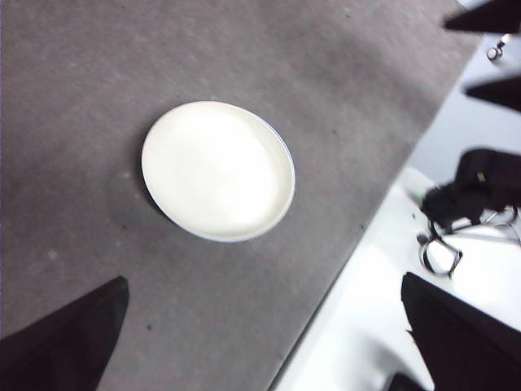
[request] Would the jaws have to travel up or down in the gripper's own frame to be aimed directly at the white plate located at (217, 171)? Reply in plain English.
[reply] The gripper should go down.
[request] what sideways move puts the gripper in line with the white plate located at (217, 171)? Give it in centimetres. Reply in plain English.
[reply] Should be 6.8 cm to the left.
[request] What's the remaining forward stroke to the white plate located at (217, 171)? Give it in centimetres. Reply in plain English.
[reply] 38.1 cm along the approach axis.
